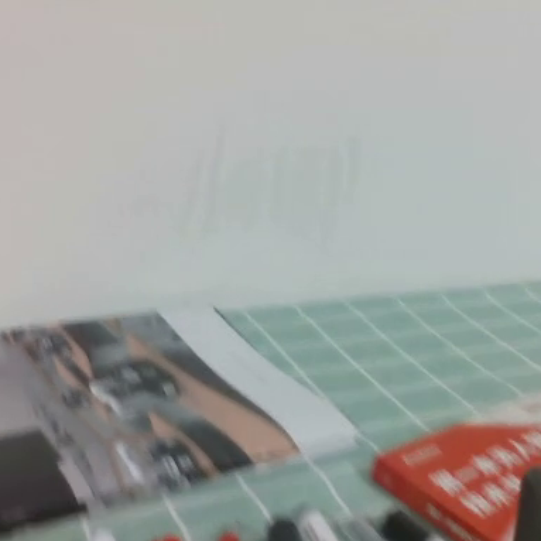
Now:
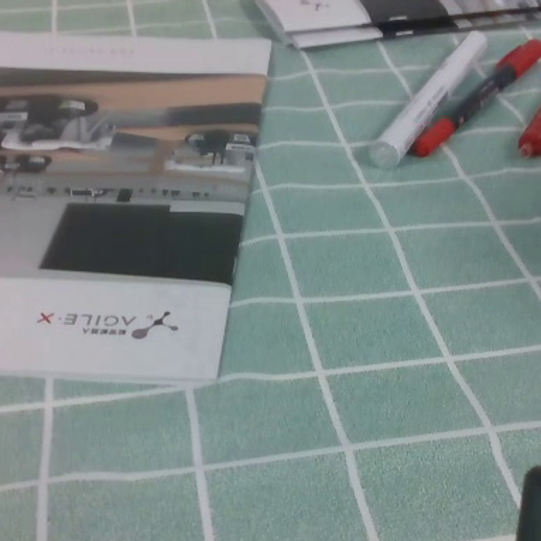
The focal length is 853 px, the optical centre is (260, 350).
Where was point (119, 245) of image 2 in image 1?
out of view
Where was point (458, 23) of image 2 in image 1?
[89, 506]
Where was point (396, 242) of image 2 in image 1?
out of view
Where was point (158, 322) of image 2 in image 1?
out of view
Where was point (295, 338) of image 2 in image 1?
out of view
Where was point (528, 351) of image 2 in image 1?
out of view
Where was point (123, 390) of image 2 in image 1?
out of view
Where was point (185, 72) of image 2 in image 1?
out of view
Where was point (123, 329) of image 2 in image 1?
out of view
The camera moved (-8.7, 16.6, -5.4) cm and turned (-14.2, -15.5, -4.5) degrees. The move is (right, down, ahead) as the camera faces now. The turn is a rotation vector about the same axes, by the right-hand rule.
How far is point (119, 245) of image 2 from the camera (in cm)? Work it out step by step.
Match in image 1: out of view, so can't triangulate
Depth ≈ 35.9 cm
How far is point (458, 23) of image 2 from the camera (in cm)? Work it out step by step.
Match in image 1: (89, 506)
Lens distortion: small
Corrected for the turn = (89, 506) rotated by (14.2, 15.5, 4.5) degrees = (321, 286)
Disparity in y = 286 − 23 = 263 px
Pixels from centre = 286 − 350 = -64 px
Depth = (focal length × move down − pixels from centre × move ahead) ÷ disparity = (853 × 16.6 − (-64) × (-5.4)) ÷ 263 = (14159.8 − 345.6) ÷ 263 = 13814.2 ÷ 263 = 52.5 cm
